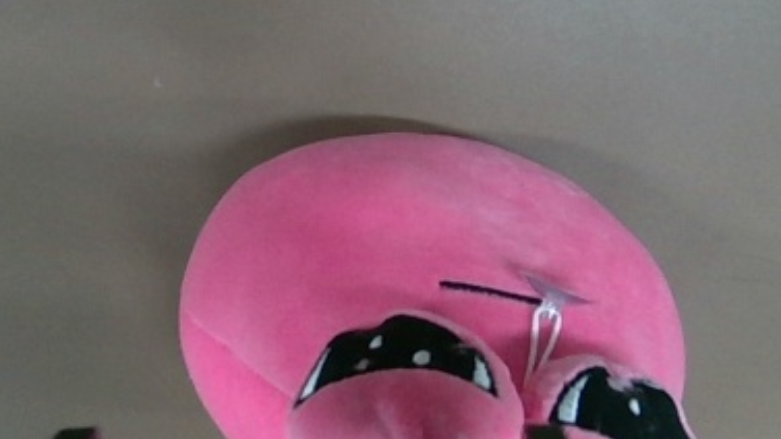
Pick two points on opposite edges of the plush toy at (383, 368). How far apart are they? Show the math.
True span ≈ 16.4 cm
Opposite edges: (204, 400), (675, 317)
Span in the image = √((675 - 204)² + (400 - 317)²) = 478 px
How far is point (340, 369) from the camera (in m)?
0.20
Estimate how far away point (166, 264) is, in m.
0.37
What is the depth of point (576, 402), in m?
0.20
